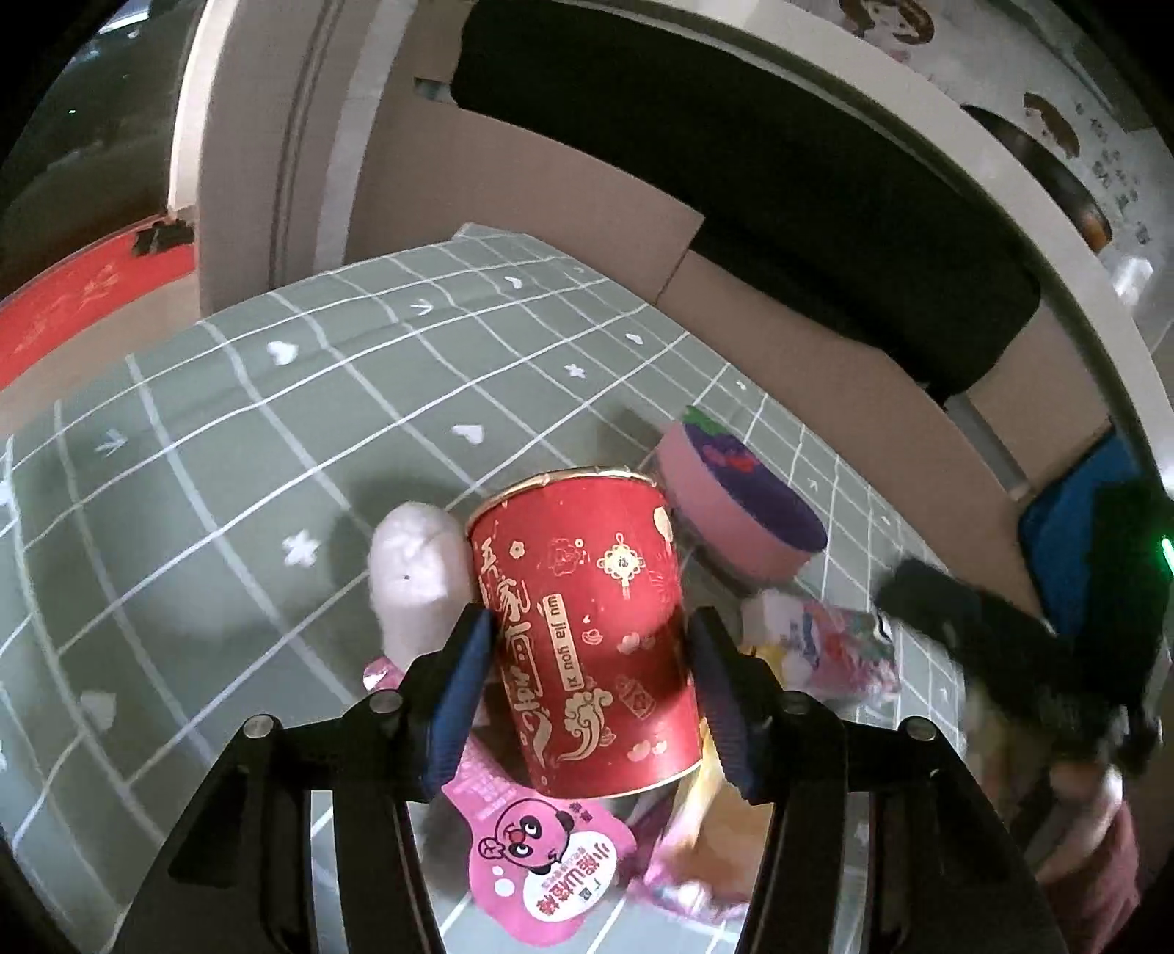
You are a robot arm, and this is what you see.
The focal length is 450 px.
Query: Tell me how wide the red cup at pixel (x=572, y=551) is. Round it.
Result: Looks like 5 centimeters.
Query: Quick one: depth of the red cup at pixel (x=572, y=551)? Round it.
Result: Estimated at 11 centimeters.
